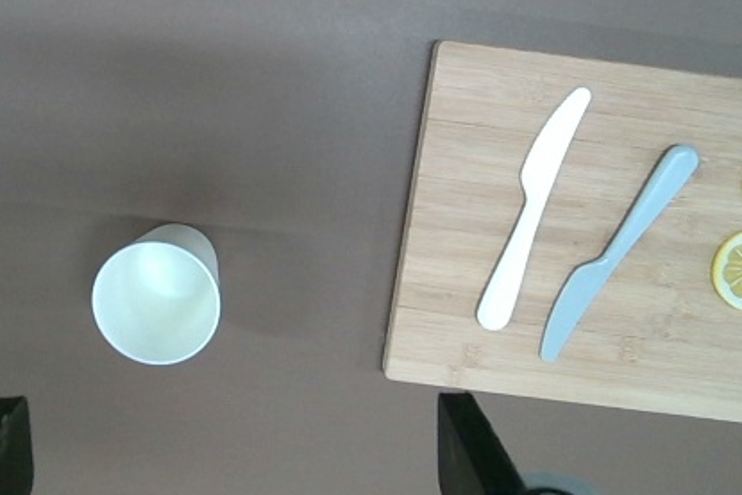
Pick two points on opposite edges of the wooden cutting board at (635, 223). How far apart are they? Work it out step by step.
Physical span ≈ 23.5 cm
Endpoints: (613, 404), (655, 71)
Span in pixels = sqrt((655 - 613)^2 + (404 - 71)^2) = 336 px
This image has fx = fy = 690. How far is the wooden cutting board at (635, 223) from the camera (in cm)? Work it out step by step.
Depth = focal length * physical span / span in pixels = 690 * 23.5 / 336 = 48.3 cm
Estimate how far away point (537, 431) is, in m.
0.50
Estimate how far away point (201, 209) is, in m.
0.48
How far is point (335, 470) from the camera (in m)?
0.51
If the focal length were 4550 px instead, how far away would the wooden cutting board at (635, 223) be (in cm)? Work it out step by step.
Depth = focal length * physical span / span in pixels = 4550 * 23.5 / 336 = 318.2 cm
